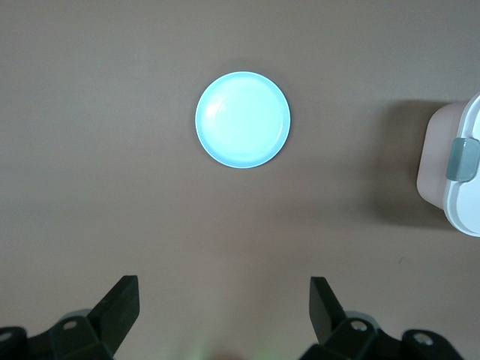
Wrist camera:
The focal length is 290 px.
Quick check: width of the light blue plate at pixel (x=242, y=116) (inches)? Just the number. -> 7.2
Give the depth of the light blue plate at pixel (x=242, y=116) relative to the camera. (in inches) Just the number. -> 22.7
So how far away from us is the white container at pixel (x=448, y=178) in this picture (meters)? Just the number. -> 0.445
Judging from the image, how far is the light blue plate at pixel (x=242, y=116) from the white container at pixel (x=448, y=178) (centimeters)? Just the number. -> 36.6
